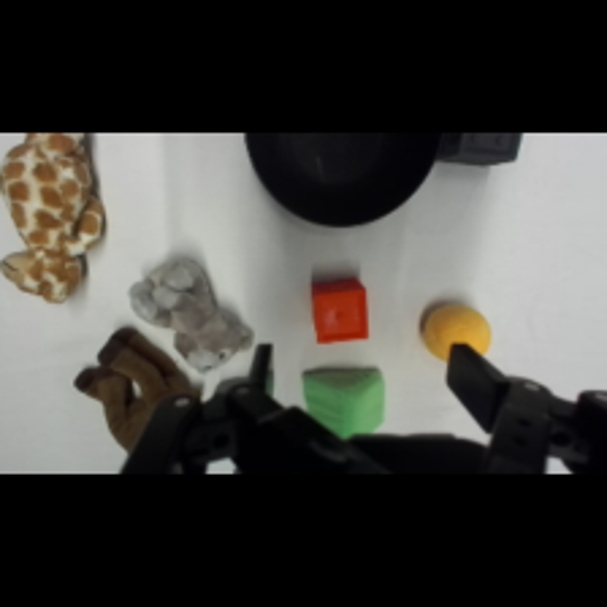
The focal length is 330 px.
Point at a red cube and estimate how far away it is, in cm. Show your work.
Pixel: (340, 310)
Opposite edges: (312, 311), (363, 306)
Span in pixels = sqrt((363 - 312)**2 + (311 - 306)**2) = 51 px
Actual span ~ 5.5 cm
Depth = focal length * actual span / span in pixels = 330 * 5.5 / 51 = 35.6 cm
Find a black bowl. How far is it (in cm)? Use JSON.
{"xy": [342, 174], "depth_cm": 35.8}
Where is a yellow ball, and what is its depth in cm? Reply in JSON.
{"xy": [453, 329], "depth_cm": 36.2}
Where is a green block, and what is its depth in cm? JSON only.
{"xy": [345, 399], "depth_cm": 39.3}
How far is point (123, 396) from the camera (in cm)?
39.9
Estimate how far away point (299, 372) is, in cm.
43.1
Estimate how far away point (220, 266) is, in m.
0.389
